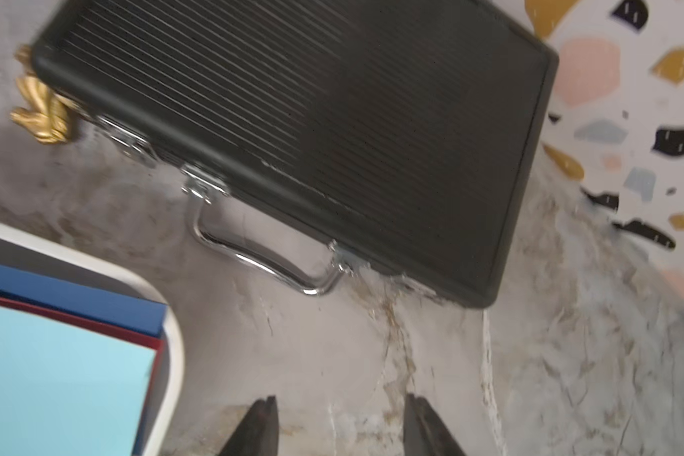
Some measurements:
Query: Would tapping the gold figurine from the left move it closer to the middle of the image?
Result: Yes
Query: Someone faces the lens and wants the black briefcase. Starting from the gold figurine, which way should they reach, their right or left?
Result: Left
